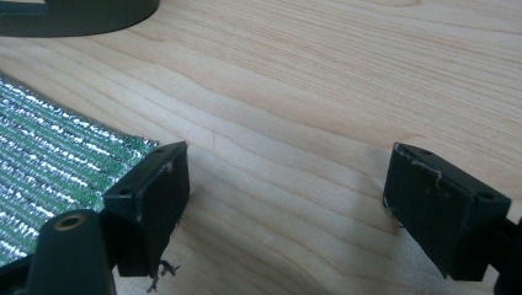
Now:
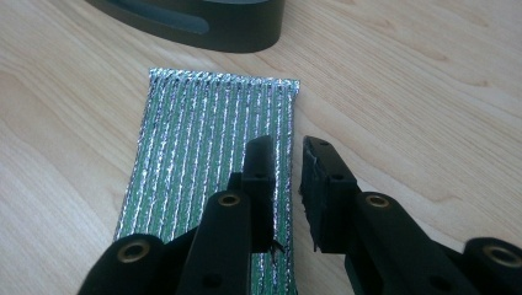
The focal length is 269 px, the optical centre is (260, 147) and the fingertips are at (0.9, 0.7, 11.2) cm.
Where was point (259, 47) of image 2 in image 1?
[131, 21]
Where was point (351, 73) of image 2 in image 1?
[251, 24]
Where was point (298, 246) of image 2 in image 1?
[196, 262]
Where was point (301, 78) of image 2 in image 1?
[187, 42]
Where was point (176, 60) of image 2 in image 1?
[23, 57]
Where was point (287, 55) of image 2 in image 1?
[169, 23]
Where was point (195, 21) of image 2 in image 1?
[37, 4]
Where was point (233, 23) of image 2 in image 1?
out of view
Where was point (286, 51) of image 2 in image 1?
[167, 18]
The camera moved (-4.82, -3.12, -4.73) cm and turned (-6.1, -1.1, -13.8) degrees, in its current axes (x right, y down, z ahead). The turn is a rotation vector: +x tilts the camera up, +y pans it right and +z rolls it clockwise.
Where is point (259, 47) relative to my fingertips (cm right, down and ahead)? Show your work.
Match in image 1: (131, 21)
Lens distortion: small
Without the rotation = (131, 21) rotated by (6.1, 1.1, 13.8) degrees = (168, -43)
Disparity in x = 168 - 259 = -91 px
Pixels from centre = 168 - 260 = -92 px
Depth = (focal length × move right - pixels from centre × move ahead) / disparity = (269 × (-4.82) - (-92) × (-4.73)) / (-91) = (-1296.58 - 435.16) / (-91) = -1731.74 / (-91) = 19.0 cm
Right of the camera = (x - centre x) × depth / focal length = (259 - 260) × 19.0 / 269 = -0.1 cm
Down from the camera = (y - centre y) × depth / focal length = (47 - 147) × 19.0 / 269 = -7.1 cm
Offset = (right, down, depth) - fingertips = (-0.1, -7.1, 19.0) - (0.9, 0.7, 11.2) = (-1.0, -7.8, 7.8) cm
Would closing now pinch that exact spot? no
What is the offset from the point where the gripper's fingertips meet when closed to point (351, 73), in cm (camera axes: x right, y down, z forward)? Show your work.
Match in image 1: (251, 24)
Lens distortion: small
Without the rotation = (251, 24) rotated by (6.1, 1.1, 13.8) degrees = (291, -10)
Disparity in y = -10 - 73 = -83 px
Pixels from centre = -10 - 147 = -157 px
Depth = (focal length × move down - pixels from centre × move ahead) / disparity = (269 × (-3.12) - (-157) × (-4.73)) / (-83) = (-839.28 - 742.61) / (-83) = -1581.89 / (-83) = 19.1 cm
Right of the camera = (x - centre x) × depth / focal length = (351 - 260) × 19.1 / 269 = 6.5 cm
Down from the camera = (y - centre y) × depth / focal length = (73 - 147) × 19.1 / 269 = -5.3 cm
Offset = (right, down, depth) - fingertips = (6.5, -5.3, 19.1) - (0.9, 0.7, 11.2) = (5.6, -6.0, 7.9) cm
Would closing now pinch that exact spot? no
